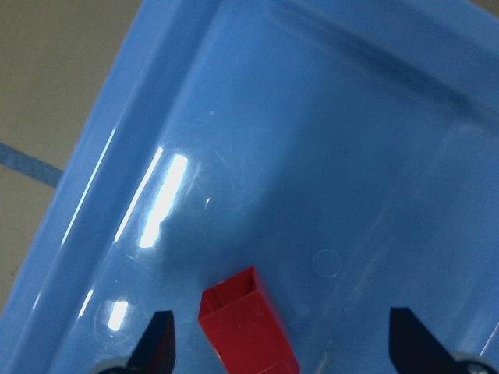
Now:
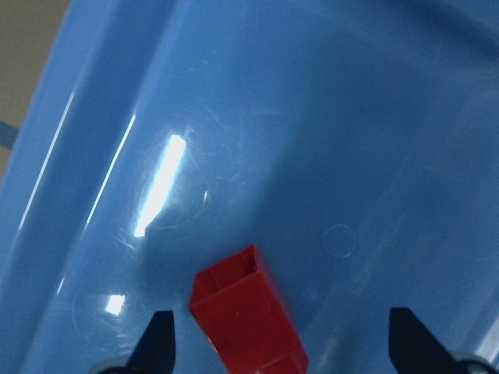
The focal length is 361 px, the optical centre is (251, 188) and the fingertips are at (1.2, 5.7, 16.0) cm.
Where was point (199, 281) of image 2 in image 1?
[206, 298]
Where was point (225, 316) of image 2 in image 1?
[229, 328]
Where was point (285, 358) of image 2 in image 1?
[279, 365]
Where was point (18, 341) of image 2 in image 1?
[45, 351]
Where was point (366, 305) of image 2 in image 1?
[352, 321]
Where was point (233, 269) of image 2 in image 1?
[235, 288]
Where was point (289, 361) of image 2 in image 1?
[283, 368]
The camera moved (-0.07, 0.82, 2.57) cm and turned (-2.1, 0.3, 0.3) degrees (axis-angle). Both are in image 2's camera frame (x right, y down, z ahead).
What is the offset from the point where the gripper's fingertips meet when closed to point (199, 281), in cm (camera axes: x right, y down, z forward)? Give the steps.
Match in image 1: (206, 298)
Lens distortion: small
Corrected for the turn = (206, 298) rotated by (2.1, -0.3, -0.3) degrees = (205, 284)
Disparity in x = 205 − 199 = 6 px, too small to triangulate
Depth ≈ 15.4 cm
Right of the camera = (x − centre x) × depth ÷ focal length = (199 − 251) × 15.4 ÷ 361 = -2.2 cm
Down from the camera = (y − centre y) × depth ÷ focal length = (281 − 188) × 15.4 ÷ 361 = 4.0 cm
From the fingertips = (right, down, depth) − fingertips = (-2.2, 4.0, 15.4) − (1.2, 5.7, 16.0) = (-3.4, -1.7, -0.6) cm
Between the fingers? no
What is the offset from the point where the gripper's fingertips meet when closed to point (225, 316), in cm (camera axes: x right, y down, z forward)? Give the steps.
Match in image 1: (229, 328)
Lens distortion: small
Corrected for the turn = (229, 328) rotated by (2.1, -0.3, -0.3) degrees = (228, 313)
Disparity in x = 228 − 225 = 3 px, too small to triangulate
Depth ≈ 13.8 cm
Right of the camera = (x − centre x) × depth ÷ focal length = (225 − 251) × 13.8 ÷ 361 = -1.0 cm
Down from the camera = (y − centre y) × depth ÷ focal length = (316 − 188) × 13.8 ÷ 361 = 4.9 cm
From the fingertips = (right, down, depth) − fingertips = (-1.0, 4.9, 13.8) − (1.2, 5.7, 16.0) = (-2.2, -0.8, -2.2) cm
Between the fingers? maybe
